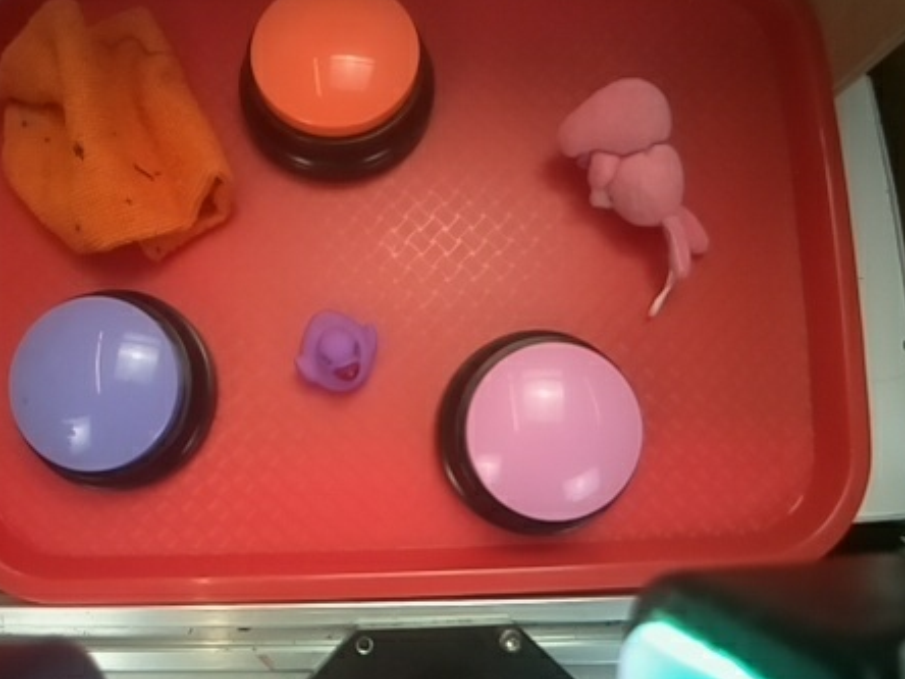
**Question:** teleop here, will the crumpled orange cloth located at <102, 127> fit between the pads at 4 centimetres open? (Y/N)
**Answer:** N

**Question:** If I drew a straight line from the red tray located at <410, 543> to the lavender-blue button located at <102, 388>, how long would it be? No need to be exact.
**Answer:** about 15 centimetres

